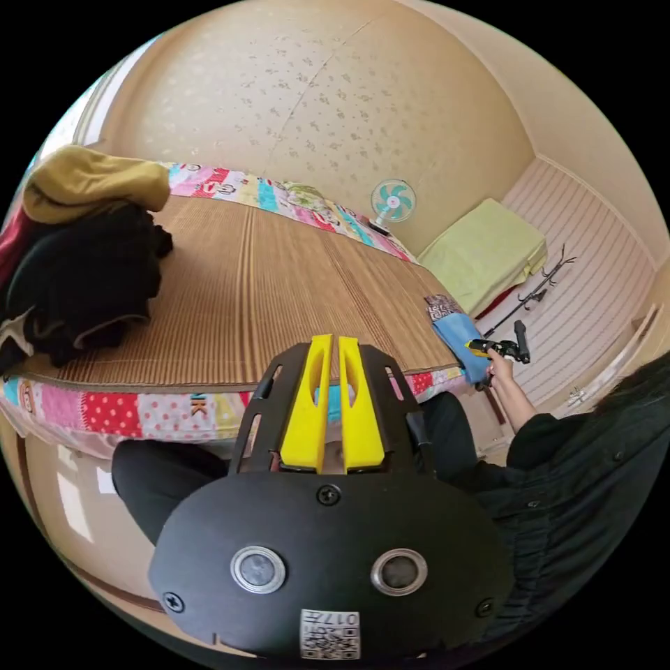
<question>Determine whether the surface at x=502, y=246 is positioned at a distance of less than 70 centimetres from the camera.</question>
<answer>no</answer>
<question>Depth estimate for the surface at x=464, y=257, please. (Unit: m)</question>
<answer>It's roughly 1.744 metres from the lens.</answer>
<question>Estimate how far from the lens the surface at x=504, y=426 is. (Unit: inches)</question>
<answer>Close to 75.0 inches.</answer>
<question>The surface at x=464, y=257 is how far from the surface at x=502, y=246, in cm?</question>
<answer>Close to 44.1 centimetres.</answer>
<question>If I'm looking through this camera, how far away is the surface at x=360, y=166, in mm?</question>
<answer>The surface at x=360, y=166 sits about 1217 millimetres away.</answer>
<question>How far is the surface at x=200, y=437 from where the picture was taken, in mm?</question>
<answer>248 millimetres.</answer>
